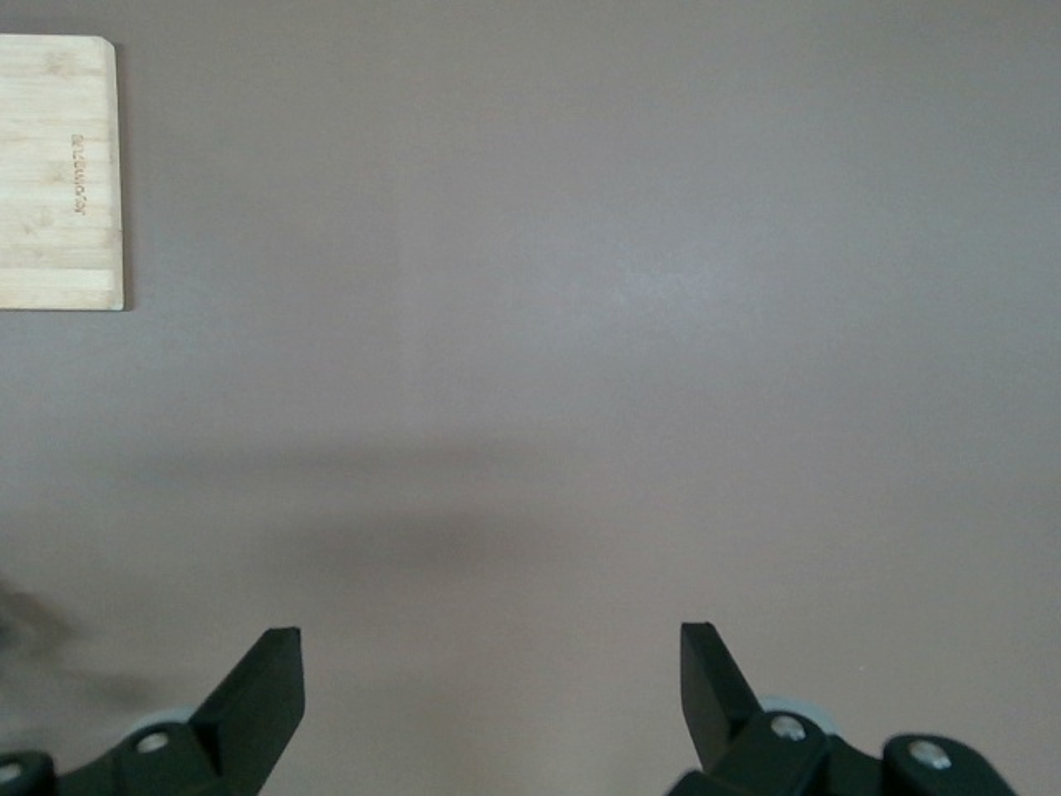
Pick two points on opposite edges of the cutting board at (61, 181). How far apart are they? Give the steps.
Physical size ≈ 23.9 cm
Opposite edges: (61, 37), (61, 309)
Size in pixels = 309 − 37 = 272 px
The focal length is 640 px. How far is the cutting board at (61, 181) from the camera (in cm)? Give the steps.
Depth = focal length × physical size ÷ size in pixels = 640 × 23.9 ÷ 272 = 56.2 cm
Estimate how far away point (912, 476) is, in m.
0.603
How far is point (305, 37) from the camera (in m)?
0.576
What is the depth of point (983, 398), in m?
0.595
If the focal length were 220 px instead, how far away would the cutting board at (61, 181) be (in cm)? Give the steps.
Depth = focal length × physical size ÷ size in pixels = 220 × 23.9 ÷ 272 = 19.3 cm
